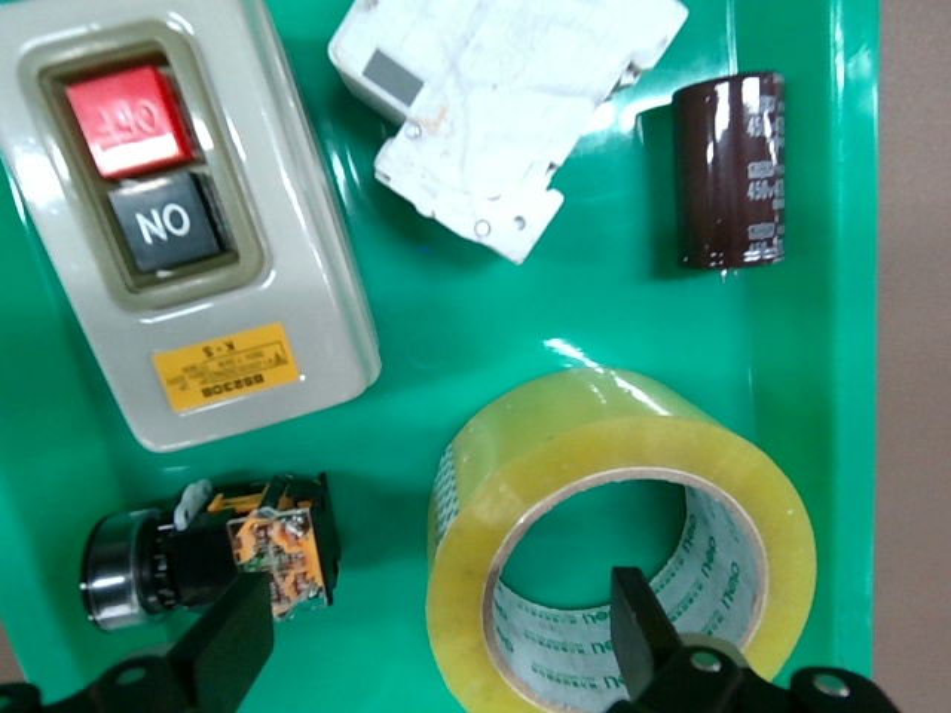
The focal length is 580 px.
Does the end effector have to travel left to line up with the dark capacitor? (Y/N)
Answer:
N
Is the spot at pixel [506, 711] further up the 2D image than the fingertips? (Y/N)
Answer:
N.
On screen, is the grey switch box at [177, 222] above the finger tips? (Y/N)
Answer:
Y.
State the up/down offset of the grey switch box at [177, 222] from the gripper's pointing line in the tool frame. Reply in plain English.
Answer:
According to the wrist camera, the grey switch box sits relative to the claw's center line at 0.095 metres up.
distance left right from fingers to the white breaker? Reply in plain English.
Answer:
The side offset from the fingertips to the white breaker works out to 0.010 metres to the right.
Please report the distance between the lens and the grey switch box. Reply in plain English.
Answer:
The grey switch box sits 0.120 metres from the camera.
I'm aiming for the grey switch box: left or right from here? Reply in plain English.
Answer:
In the photo, the grey switch box is found to the left of the gripper.
